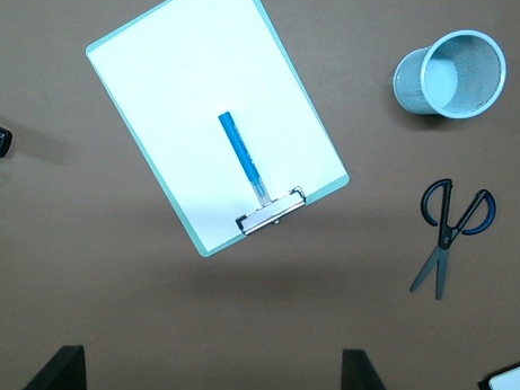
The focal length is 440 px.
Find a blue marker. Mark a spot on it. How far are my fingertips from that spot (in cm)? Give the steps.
Where the fingertips would meet: pixel (217, 360), depth ≈ 16.4 cm
Blue marker: pixel (227, 121), depth ≈ 54.6 cm
Ahead = object depth − fingertip depth = 54.6 − 16.4 = 38.2 cm
Right of the fingertips ≈ -1.3 cm
Down from the fingertips ≈ -16.0 cm
Straight-line distance = √(ahead² + right² + down²) = √(38.2² + (-1.3)² + (-16.0)²) = 41.4 cm
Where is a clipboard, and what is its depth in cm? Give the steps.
Position in the image: (202, 58)
Edges: (161, 4), (277, 220)
Size in pixels = √((277 − 161)² + (220 − 4)²) = 245 px
Physical size ≈ 30.6 cm
Depth = focal length × physical size / size in pixels = 440 × 30.6 / 245 = 55.0 cm
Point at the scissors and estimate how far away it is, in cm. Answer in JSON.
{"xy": [448, 232], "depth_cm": 57.3}
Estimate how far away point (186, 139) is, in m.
0.561
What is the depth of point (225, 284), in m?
0.594
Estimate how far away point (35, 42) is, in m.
0.546
